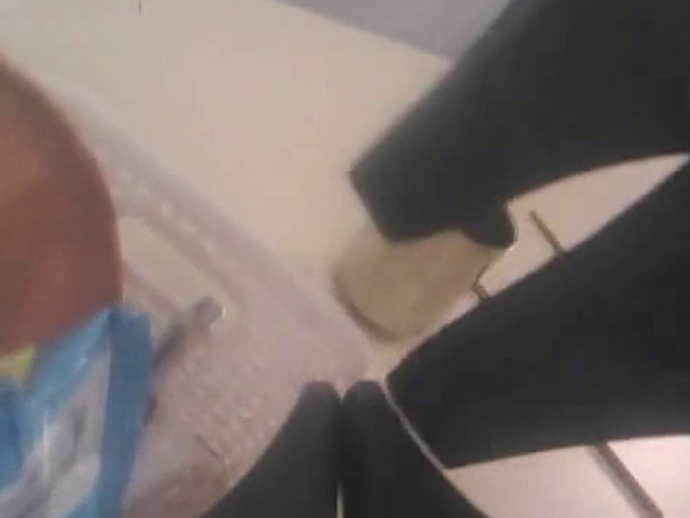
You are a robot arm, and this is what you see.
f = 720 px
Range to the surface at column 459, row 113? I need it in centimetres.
roughly 17.3 cm

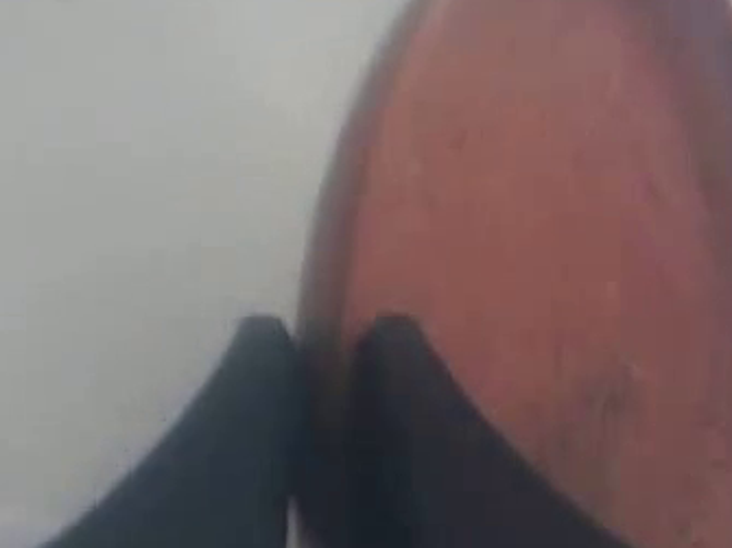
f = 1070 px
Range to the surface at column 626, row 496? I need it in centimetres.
roughly 19.6 cm

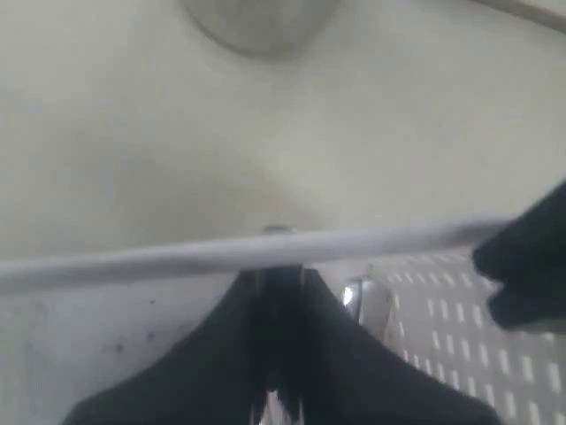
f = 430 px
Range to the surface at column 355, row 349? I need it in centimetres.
roughly 7.6 cm

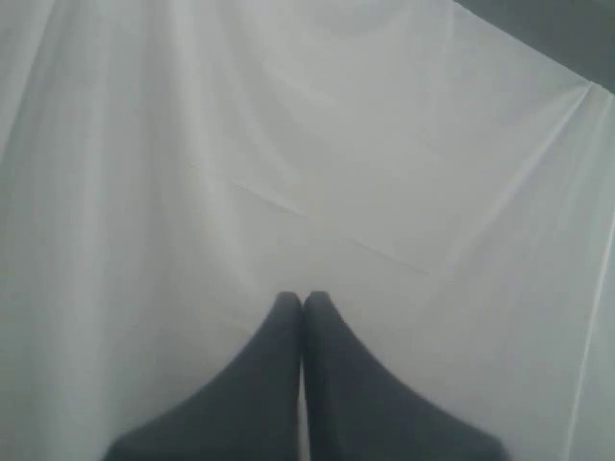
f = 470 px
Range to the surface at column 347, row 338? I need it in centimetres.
roughly 9.1 cm

